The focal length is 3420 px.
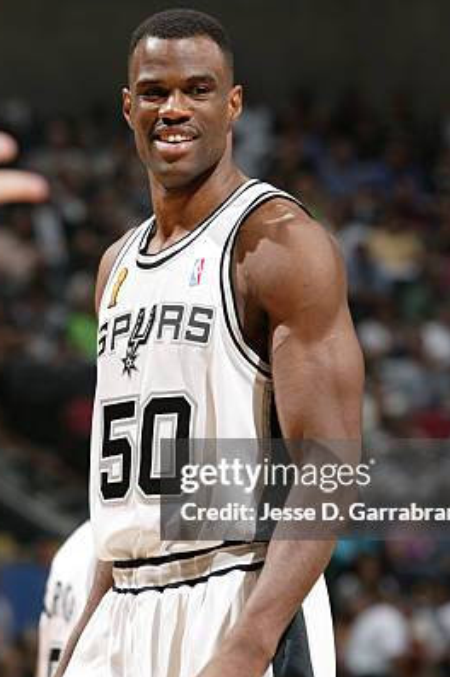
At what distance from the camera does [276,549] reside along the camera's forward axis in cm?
620

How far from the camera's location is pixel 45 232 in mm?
24707

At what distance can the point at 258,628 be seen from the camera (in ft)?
20.0

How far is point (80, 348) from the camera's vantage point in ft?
73.6

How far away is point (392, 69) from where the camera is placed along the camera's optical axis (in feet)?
106

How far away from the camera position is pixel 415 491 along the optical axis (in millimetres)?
7737

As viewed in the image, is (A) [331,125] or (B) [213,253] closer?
(B) [213,253]

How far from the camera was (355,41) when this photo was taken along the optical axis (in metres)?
32.0

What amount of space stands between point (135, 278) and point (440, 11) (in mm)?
25561

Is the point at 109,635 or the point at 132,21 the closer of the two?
the point at 109,635

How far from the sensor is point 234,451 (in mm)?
6543

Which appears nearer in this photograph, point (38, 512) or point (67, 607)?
point (67, 607)

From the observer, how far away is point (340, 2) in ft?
104

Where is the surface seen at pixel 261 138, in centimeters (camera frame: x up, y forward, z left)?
(168, 2882, -31)

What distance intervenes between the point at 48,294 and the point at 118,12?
7484 millimetres

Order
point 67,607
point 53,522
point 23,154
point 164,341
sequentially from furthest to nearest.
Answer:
point 23,154
point 53,522
point 67,607
point 164,341

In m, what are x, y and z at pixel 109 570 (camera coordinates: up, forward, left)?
(-0.47, 6.90, 0.23)

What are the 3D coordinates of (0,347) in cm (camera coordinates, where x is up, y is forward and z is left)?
(-6, 2220, 146)

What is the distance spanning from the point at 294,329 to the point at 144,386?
386 millimetres

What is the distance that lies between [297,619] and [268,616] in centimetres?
39

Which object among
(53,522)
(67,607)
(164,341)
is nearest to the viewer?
(164,341)

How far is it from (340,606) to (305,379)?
14.0 m

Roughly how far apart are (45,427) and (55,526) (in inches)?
47.7
